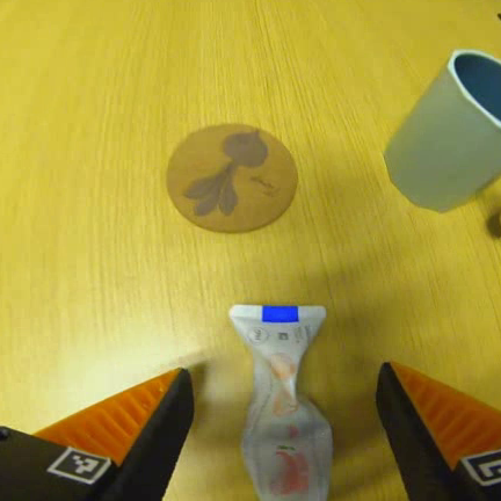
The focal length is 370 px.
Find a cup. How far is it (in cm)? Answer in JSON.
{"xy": [478, 124], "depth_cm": 16.6}
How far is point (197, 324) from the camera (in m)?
0.19
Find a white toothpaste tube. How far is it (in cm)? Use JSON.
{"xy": [287, 431], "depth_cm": 14.7}
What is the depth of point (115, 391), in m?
0.16
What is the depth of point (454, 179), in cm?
20.8
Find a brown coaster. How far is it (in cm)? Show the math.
Position in the image: (230, 167)
Edges: (166, 178), (297, 178)
Size in pixels = 297 - 166 = 131 px
Physical size ≈ 8.6 cm
Depth = focal length × physical size / size in pixels = 370 × 8.6 / 131 = 24.3 cm
